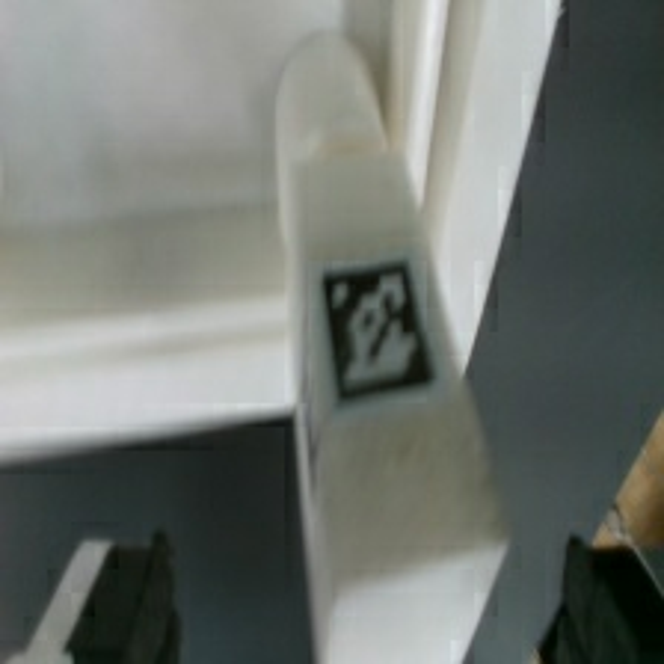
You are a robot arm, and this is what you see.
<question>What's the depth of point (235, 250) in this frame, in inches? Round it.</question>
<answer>Roughly 6 in.</answer>
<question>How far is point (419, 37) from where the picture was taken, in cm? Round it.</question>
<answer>Roughly 12 cm.</answer>
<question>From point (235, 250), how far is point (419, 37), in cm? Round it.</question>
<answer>Roughly 7 cm.</answer>
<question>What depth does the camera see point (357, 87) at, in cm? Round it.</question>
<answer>Roughly 13 cm.</answer>
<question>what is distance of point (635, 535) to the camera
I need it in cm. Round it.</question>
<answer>Roughly 197 cm.</answer>
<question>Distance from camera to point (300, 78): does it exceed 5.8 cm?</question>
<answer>Yes.</answer>
